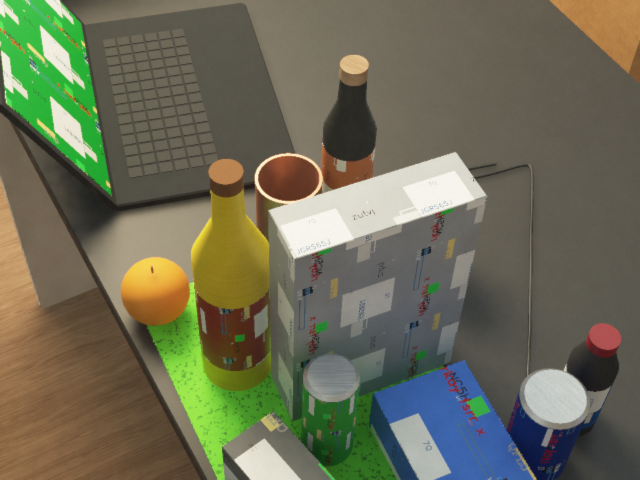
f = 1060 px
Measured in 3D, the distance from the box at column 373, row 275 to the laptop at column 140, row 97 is 55.8 centimetres.
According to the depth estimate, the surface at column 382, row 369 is 110.2 centimetres from the camera.
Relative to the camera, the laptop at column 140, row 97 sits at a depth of 139.1 centimetres.
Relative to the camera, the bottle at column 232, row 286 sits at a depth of 98.3 centimetres.
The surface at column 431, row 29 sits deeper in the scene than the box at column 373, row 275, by 55.1 centimetres.
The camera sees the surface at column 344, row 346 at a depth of 103.5 centimetres.
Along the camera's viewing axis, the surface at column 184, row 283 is 115.0 centimetres out.
